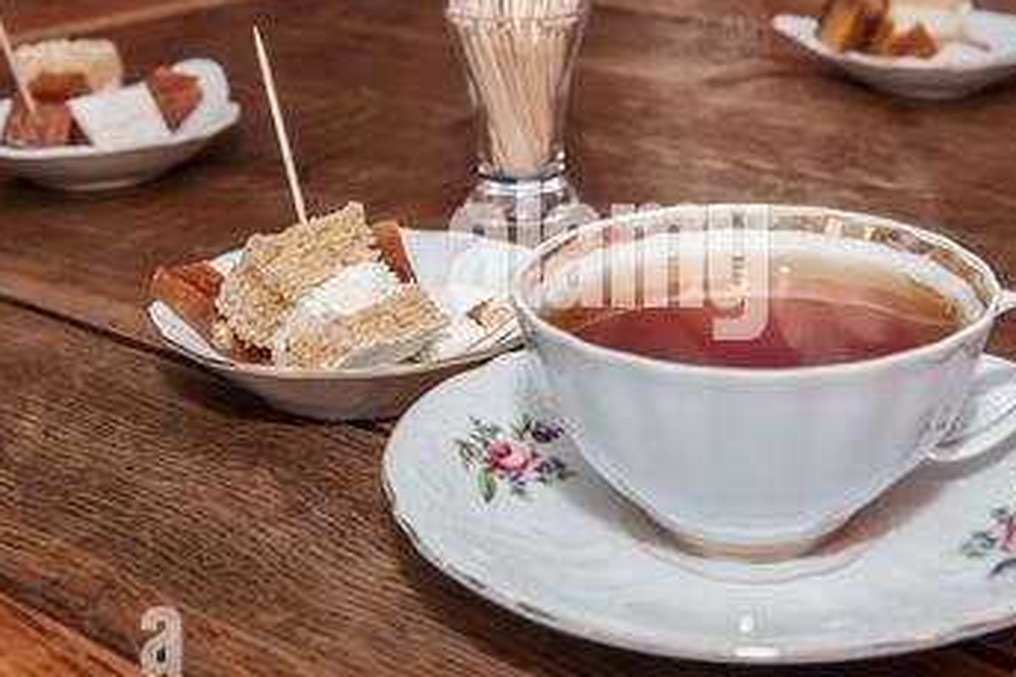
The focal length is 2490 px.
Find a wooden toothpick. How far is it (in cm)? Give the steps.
Pixel: (282, 128)
Edge pixels: (255, 28), (305, 223)
Size in the image = √((305 − 255)² + (223 − 28)²) = 201 px
Actual size ≈ 5.3 cm
Distance = focal length × actual size / size in the image = 2490 × 5.3 / 201 = 65.7 cm
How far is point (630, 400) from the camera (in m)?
0.48
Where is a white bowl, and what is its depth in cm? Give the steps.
Pixel: (376, 382)
Edge pixels: (228, 379), (509, 288)
Size in the image = √((509 − 228)² + (379 − 288)²) = 295 px
Actual size ≈ 6.9 cm
Distance = focal length × actual size / size in the image = 2490 × 6.9 / 295 = 58.2 cm
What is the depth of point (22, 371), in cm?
62.1
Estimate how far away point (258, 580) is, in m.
0.52
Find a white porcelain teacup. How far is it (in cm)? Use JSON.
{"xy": [778, 412], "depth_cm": 47.3}
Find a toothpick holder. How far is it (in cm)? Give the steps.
Pixel: (518, 116)
Edge pixels: (518, 19), (521, 229)
Size in the image = √((521 − 518)² + (229 − 19)²) = 210 px
Actual size ≈ 6.0 cm
Distance = focal length × actual size / size in the image = 2490 × 6.0 / 210 = 71.1 cm
